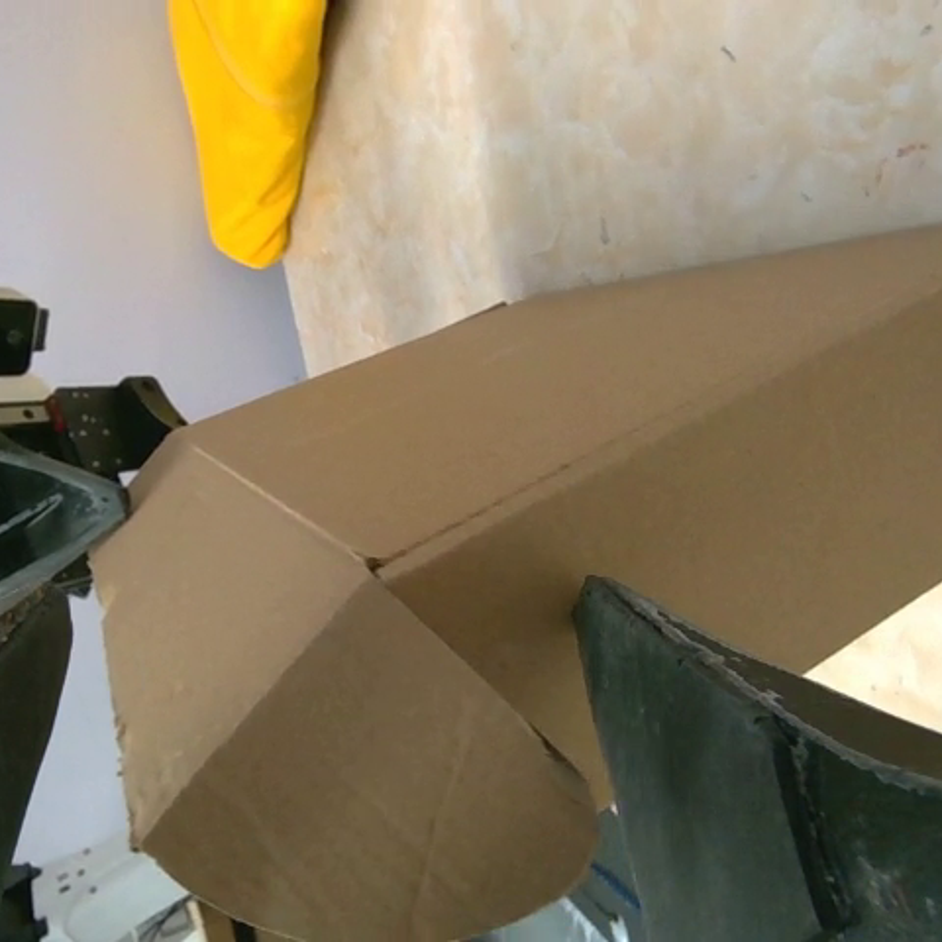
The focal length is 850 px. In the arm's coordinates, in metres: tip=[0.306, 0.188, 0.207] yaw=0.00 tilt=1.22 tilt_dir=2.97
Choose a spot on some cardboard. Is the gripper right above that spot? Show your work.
Cardboard: pixel (764, 432)
Where the gripper would land: (323, 593)
Offset right in the picture ≈ 0.008 m
Offset up in the picture ≈ 0.019 m
Picture right, in the arm's axes = (cos(yaw), sin(yaw)) = (cos(0.00), sin(0.00)) = (1.000, 0.000)
Picture up, in the arm's axes = (-sin(yaw), cos(yaw)) = (0.000, 1.000)
Move = offset right · picture right + offset up · picture up = 0.008 · (1.000, 0.000) + 0.019 · (0.000, 1.000) = (0.008, 0.019) m
Target = tip + move = (0.306, 0.188) + (0.008, 0.019) = (0.314, 0.207) m
Length of the move = √(0.008² + 0.019²) = 0.021 m
Lined up (within 0.02 m)? 0.021 ≥ 0.02, so no
